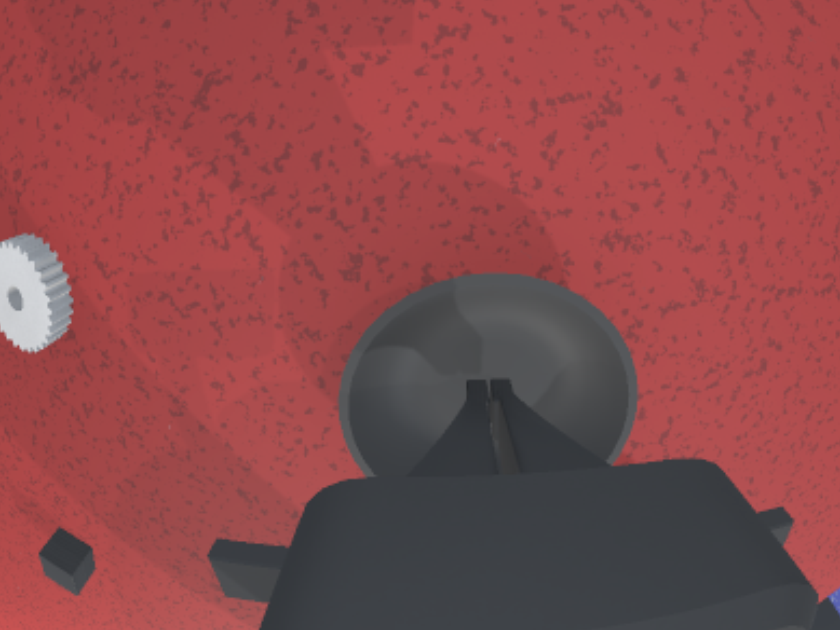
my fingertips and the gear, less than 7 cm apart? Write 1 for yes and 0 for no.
0
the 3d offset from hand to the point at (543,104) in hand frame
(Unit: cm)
right: 1.5, then up: 8.8, then forward: 0.7
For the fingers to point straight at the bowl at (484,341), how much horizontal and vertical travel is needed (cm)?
left: 0.1, then up: 1.6
